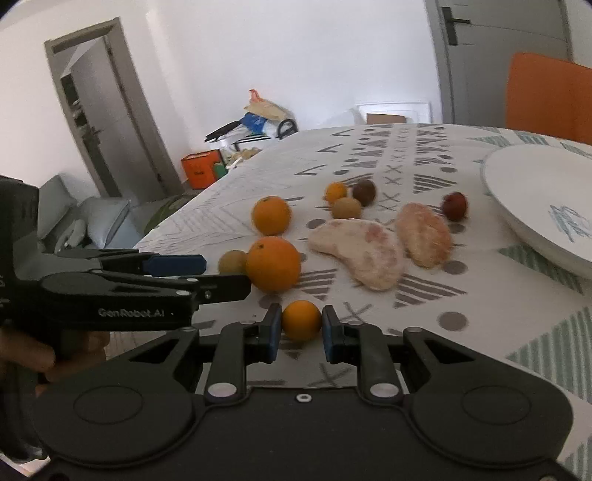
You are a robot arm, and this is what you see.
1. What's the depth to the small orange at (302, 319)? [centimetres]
12.6
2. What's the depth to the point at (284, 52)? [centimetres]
153.1
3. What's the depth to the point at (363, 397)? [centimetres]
5.5
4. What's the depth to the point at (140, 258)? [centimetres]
20.6
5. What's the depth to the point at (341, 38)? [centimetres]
132.5
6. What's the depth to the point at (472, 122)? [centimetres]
127.8
